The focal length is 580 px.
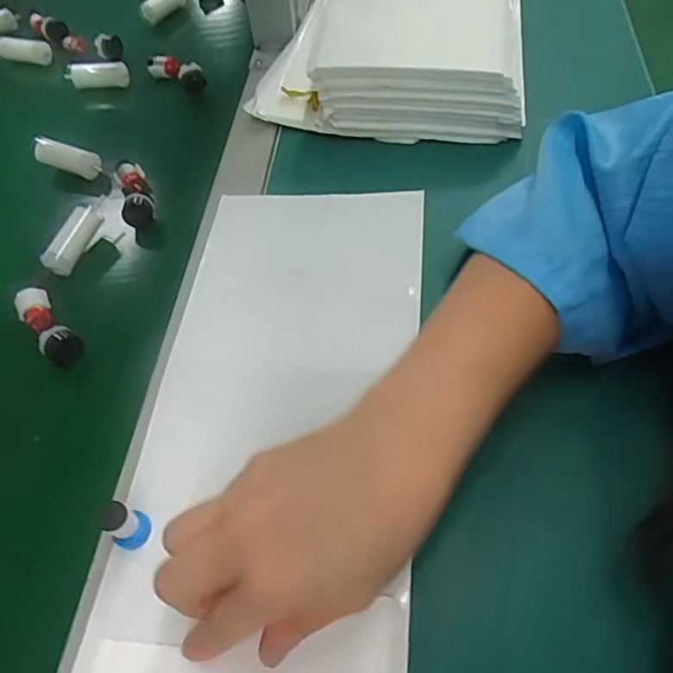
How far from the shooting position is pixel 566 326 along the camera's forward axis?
0.28 m

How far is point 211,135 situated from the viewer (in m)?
0.57

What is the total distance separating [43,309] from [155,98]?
264mm

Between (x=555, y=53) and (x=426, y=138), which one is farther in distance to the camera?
(x=555, y=53)

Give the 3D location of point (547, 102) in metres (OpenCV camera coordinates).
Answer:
(0.202, -0.224, 0.554)

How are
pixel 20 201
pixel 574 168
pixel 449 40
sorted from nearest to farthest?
pixel 574 168 < pixel 20 201 < pixel 449 40

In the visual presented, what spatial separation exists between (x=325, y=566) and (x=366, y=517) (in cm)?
2.3

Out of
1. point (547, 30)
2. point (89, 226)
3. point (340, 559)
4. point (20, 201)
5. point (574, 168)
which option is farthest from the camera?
point (20, 201)

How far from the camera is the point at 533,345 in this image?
262mm

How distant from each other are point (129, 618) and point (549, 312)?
244mm

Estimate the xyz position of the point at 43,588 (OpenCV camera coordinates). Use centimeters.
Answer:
(-24.9, 21.5, 49.3)

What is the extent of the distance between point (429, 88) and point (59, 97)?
15.21 inches

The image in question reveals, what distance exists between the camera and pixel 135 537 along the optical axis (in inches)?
11.59

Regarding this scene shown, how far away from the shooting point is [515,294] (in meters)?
0.27

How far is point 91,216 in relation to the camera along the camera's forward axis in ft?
1.33

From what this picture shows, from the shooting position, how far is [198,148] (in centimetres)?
57.0

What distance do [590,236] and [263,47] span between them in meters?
0.39

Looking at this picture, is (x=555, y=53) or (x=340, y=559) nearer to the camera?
(x=340, y=559)

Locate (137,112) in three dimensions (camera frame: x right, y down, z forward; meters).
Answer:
(-0.190, -0.214, 0.554)

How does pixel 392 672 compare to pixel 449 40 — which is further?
pixel 449 40

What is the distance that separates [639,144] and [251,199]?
26.3 centimetres

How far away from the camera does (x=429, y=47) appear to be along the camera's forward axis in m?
0.77

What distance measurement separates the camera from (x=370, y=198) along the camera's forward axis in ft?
1.38
